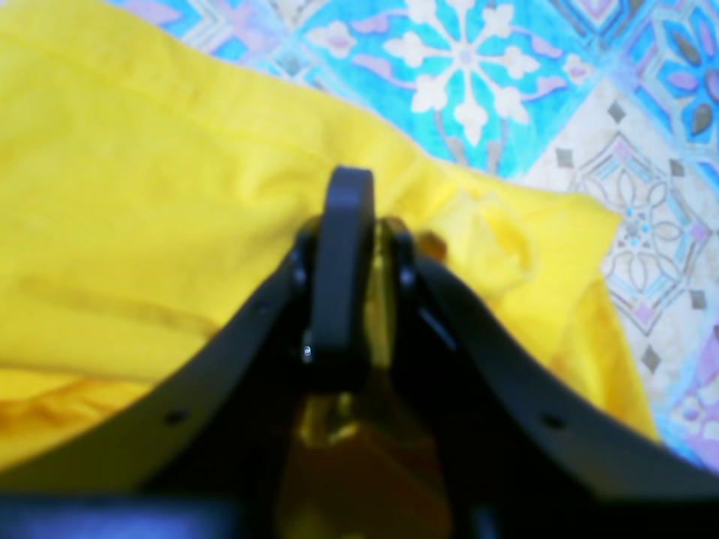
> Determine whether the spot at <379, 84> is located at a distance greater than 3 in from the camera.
Yes
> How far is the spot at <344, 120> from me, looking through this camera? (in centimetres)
The depth of the spot at <344, 120> is 12.6 cm.
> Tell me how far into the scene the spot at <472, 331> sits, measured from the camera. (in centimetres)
From the viewpoint of this photo, the spot at <472, 331> is 7.5 cm away.
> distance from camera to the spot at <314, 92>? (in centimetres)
Seen from the camera, the spot at <314, 92> lies at a depth of 13.2 cm.
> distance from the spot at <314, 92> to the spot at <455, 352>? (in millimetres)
As the crow flies, the spot at <314, 92> to the spot at <455, 352> is 98 mm.
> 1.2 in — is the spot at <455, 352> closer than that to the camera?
No
